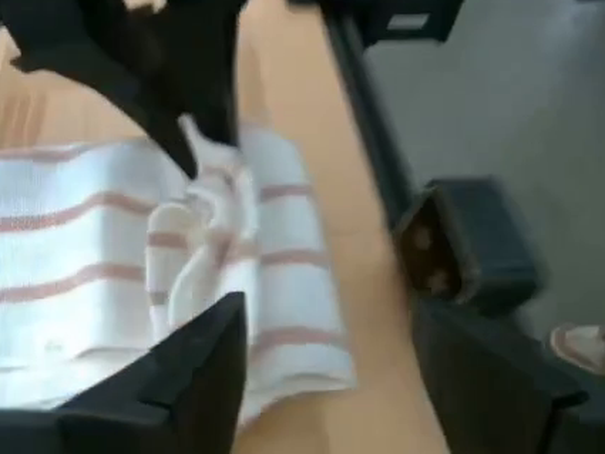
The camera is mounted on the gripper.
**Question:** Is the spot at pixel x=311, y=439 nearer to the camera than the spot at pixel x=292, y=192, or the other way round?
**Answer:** Pretty sure it's the spot at pixel x=311, y=439.

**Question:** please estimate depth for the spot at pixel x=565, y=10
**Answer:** About 1.889 m.

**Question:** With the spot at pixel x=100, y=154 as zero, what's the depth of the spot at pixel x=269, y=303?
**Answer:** -0.041 m, approximately.

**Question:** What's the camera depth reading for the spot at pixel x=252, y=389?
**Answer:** Looks like 0.162 m.

